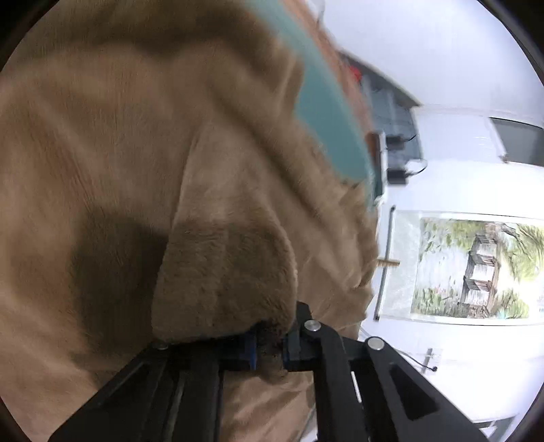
At what distance from the camera does the fleece at (136, 153) appear?
7.7 cm.

At what distance from the camera does the point at (144, 178) appear?
8.3 cm.

At what distance from the camera does the point at (291, 60) appear?
12.6 cm.

At what distance from the camera does the point at (270, 160) appear?
15.1 cm.

At what distance from the camera does the point at (388, 272) appear?
125.3 cm.

At what distance from the camera does the point at (154, 100) appear?
7.9 cm.

How far off is the point at (419, 155) from whoever took this picture?
142.2 cm.

Estimate depth: the point at (410, 259).
118.1 cm.

